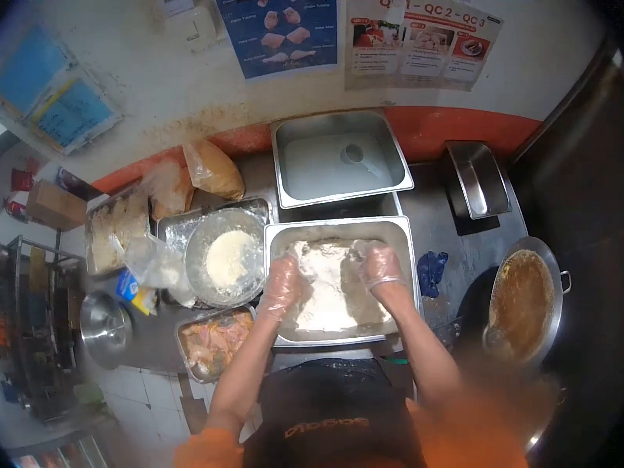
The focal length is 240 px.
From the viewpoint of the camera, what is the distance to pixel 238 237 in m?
0.649

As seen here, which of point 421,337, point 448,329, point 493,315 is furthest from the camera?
point 448,329

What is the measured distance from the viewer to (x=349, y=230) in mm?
583

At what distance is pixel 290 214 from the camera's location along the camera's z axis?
0.726 metres

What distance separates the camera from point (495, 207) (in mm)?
787

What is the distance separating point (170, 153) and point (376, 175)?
23.46 inches

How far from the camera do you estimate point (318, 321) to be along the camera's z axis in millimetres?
542

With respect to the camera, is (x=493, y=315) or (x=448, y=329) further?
(x=448, y=329)

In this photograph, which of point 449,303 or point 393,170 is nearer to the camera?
point 393,170

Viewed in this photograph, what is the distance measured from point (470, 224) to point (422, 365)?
72.7cm

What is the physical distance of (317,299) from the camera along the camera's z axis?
22.57 inches

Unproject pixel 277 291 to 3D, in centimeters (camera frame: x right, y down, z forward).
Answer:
(-6.0, 10.1, 41.1)

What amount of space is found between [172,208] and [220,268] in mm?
239

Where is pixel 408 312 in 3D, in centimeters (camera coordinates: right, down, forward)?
(16.5, 13.3, 36.7)

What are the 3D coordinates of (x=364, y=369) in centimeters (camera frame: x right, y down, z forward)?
(12.2, 30.3, 46.8)

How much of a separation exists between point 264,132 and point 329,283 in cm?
45.8

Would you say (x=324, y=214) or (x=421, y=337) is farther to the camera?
(x=324, y=214)

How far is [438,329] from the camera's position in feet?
2.223

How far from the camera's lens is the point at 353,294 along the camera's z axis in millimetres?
567

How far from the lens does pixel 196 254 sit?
60.5 centimetres

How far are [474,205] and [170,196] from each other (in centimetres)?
117.4

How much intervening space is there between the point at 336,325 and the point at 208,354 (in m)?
0.364

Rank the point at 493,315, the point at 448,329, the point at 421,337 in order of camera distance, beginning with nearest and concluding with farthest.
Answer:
the point at 421,337 → the point at 493,315 → the point at 448,329
